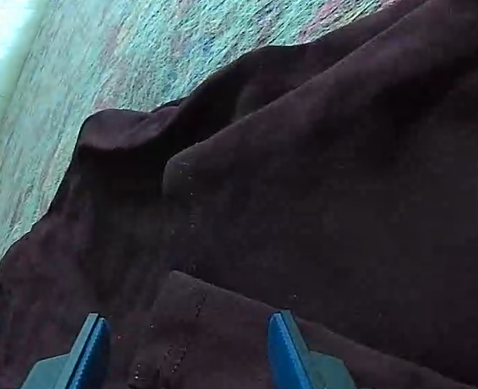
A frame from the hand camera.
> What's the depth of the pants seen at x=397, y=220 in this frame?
Approx. 0.109 m.
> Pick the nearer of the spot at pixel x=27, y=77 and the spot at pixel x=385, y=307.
The spot at pixel x=385, y=307.
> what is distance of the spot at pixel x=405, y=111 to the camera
Approx. 0.112 m.
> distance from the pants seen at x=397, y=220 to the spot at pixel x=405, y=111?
Approx. 0.030 m.
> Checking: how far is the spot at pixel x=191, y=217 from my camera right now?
Approx. 0.173 m.
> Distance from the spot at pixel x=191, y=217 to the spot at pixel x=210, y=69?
Approx. 0.104 m.
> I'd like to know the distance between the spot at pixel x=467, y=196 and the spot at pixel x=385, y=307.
Approx. 0.036 m.
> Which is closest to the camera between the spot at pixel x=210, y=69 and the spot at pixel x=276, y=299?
The spot at pixel x=276, y=299.
